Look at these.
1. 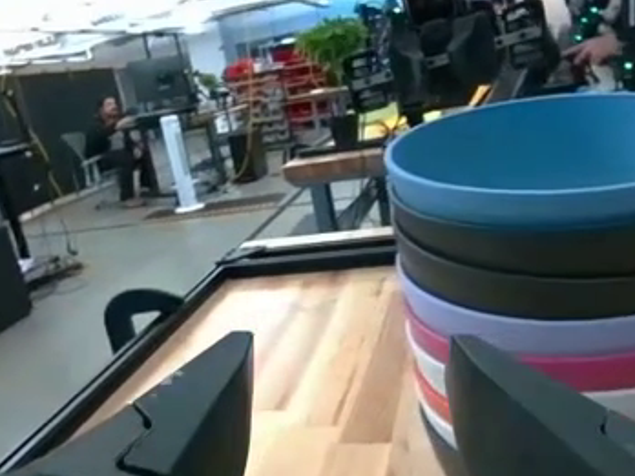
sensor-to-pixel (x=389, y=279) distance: 723 millimeters
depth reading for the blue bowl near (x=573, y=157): 320 millimeters
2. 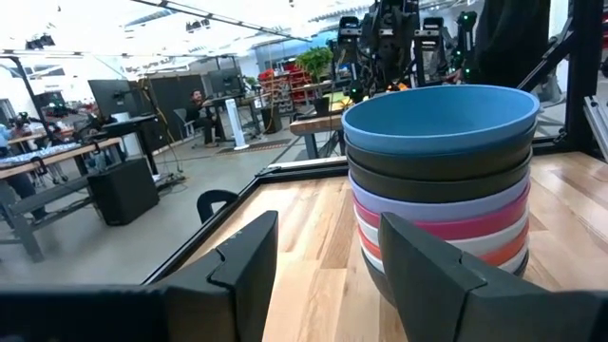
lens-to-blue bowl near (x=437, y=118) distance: 316 millimeters
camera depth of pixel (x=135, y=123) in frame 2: 3666 millimeters
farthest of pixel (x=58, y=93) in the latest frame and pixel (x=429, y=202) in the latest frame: pixel (x=58, y=93) in the latest frame
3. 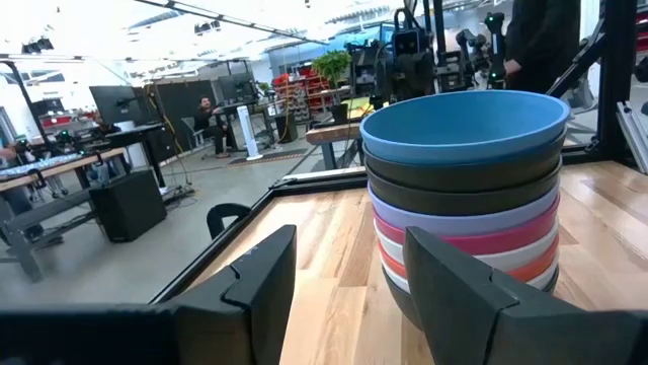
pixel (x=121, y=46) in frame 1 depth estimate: 5553 millimeters
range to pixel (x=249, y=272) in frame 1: 834 millimeters
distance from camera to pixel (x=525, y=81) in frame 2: 623 millimeters
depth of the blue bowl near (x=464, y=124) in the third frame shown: 315 millimeters
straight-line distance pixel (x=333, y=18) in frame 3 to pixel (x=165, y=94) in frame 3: 2791 millimeters
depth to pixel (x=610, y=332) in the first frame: 207 millimeters
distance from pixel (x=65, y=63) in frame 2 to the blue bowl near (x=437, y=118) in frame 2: 5973 millimeters
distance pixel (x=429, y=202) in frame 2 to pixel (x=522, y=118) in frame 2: 81 millimeters
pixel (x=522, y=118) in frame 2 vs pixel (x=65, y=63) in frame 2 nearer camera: pixel (x=522, y=118) in frame 2
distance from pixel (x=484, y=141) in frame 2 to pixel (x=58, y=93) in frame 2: 5749 millimeters
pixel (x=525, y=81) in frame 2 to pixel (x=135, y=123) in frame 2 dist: 3958 millimeters
